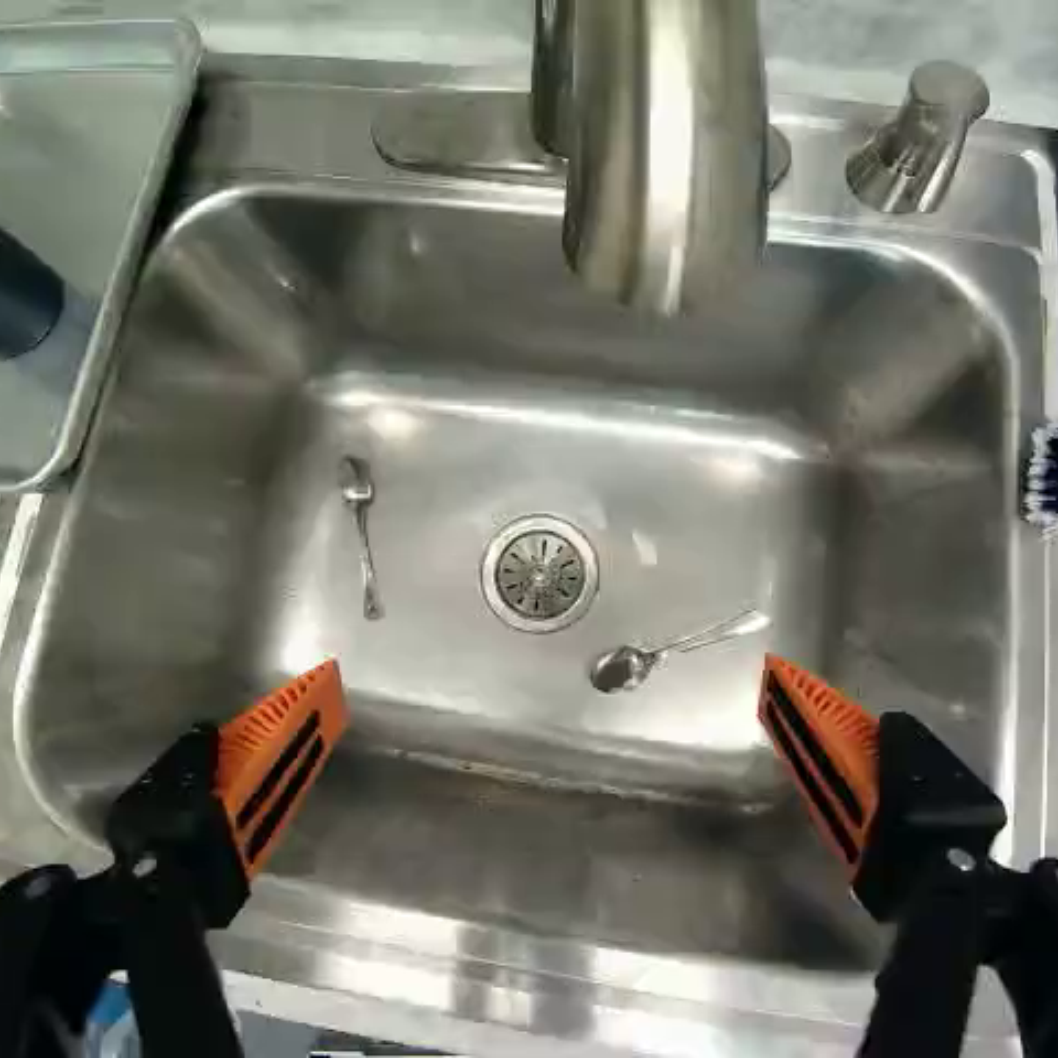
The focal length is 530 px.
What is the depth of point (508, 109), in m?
0.33
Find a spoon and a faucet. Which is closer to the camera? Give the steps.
Spoon: at (622, 666), depth ≈ 49.2 cm
Faucet: at (902, 170), depth ≈ 29.8 cm
Comparison: 29.8 < 49.2
Answer: faucet
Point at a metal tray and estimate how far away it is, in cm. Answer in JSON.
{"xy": [49, 122], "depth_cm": 35.4}
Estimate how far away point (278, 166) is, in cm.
33.8
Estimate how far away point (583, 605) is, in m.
0.51
